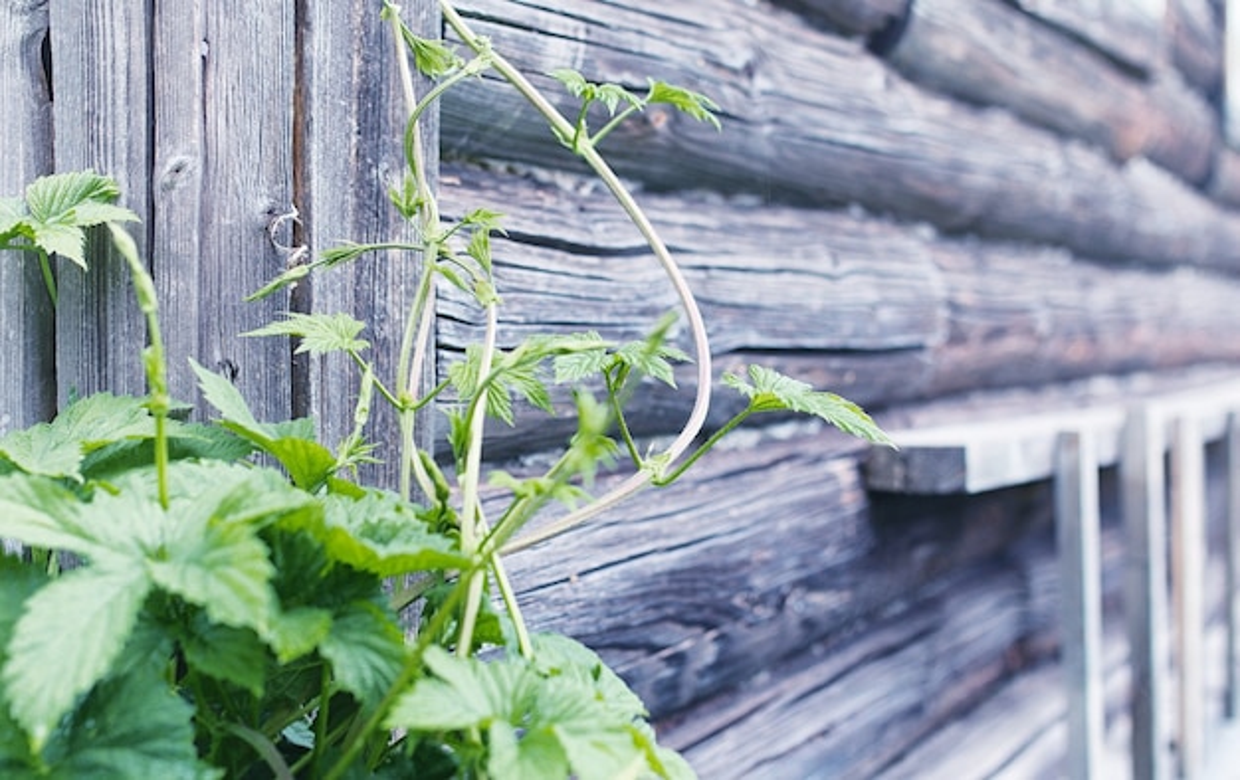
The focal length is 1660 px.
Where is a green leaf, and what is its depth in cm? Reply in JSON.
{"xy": [383, 535], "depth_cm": 89.7}
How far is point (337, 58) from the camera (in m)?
1.095
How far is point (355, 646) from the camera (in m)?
0.874
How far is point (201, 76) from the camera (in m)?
1.052
